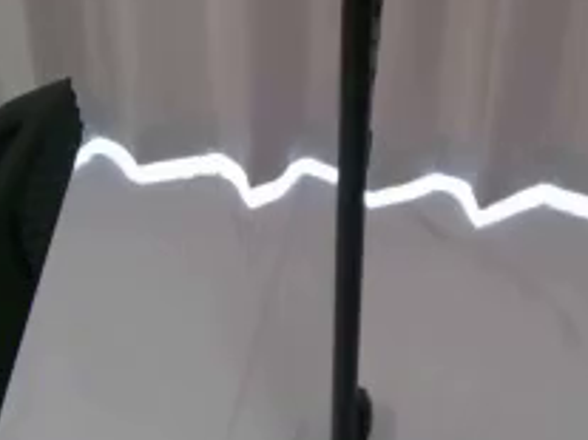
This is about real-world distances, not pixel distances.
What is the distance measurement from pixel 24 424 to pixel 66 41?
0.606 m

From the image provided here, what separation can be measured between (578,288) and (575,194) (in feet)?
0.671

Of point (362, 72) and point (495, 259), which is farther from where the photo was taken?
point (495, 259)

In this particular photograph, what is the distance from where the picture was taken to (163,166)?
1.540 meters

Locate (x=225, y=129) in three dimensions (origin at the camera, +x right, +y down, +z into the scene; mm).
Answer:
(-103, -149, 1514)

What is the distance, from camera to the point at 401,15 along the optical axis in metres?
1.344

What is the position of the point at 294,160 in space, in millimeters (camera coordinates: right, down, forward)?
(8, -99, 1532)

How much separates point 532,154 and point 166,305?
2.064 feet

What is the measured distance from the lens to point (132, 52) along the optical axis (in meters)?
1.453

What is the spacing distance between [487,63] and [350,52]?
77.7 centimetres

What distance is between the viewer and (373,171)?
59.01 inches

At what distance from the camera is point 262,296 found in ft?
4.378

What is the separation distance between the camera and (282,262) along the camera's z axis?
4.532ft

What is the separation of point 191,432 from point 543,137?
72.8 cm

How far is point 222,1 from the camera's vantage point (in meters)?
1.369

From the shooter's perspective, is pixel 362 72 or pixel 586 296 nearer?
pixel 362 72

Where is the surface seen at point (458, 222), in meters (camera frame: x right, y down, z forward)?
(0.268, 0.005, 1.453)

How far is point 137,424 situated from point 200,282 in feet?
0.833

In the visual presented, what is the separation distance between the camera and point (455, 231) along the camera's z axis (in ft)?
4.730

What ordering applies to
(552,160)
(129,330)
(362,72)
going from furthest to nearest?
(552,160) → (129,330) → (362,72)

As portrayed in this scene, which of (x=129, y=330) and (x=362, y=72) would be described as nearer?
(x=362, y=72)

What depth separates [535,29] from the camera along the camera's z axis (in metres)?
1.342

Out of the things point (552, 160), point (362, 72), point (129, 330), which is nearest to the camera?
point (362, 72)
